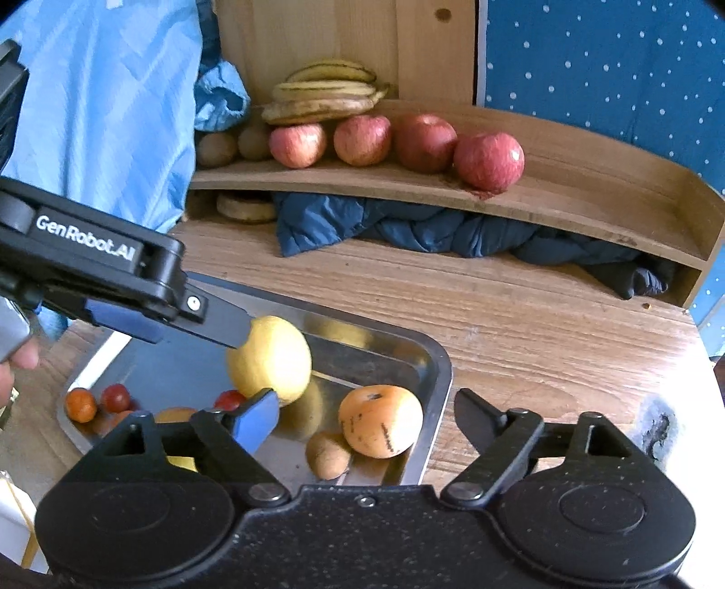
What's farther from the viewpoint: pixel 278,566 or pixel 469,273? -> Pixel 469,273
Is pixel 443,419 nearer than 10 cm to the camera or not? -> No
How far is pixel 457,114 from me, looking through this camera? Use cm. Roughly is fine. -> Approx. 32 cm
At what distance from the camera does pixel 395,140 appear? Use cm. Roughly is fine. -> Approx. 32 cm
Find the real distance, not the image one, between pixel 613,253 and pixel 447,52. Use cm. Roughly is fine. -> Approx. 28 cm
